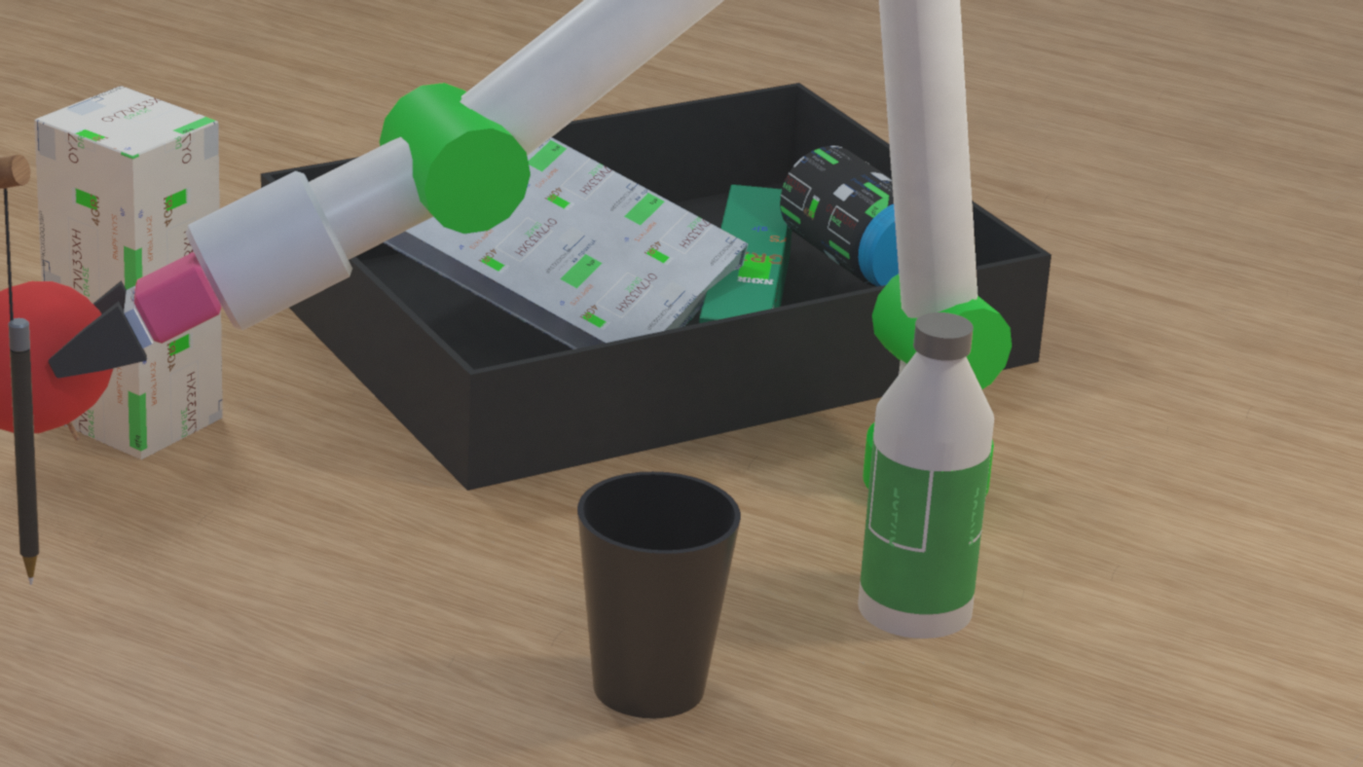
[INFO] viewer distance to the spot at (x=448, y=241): 1.93 metres.
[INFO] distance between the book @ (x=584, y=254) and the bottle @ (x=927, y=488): 0.36 metres.
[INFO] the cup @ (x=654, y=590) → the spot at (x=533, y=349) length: 0.42 metres.
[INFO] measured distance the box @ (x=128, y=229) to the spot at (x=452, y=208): 0.29 metres.
